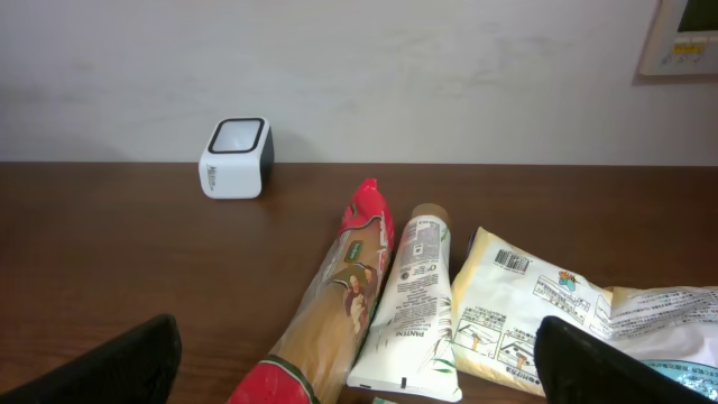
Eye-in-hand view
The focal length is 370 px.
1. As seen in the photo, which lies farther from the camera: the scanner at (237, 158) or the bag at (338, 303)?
scanner
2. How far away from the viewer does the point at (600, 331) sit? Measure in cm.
26.7
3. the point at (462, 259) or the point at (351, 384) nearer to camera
point at (351, 384)
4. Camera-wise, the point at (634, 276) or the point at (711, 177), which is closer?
point at (634, 276)
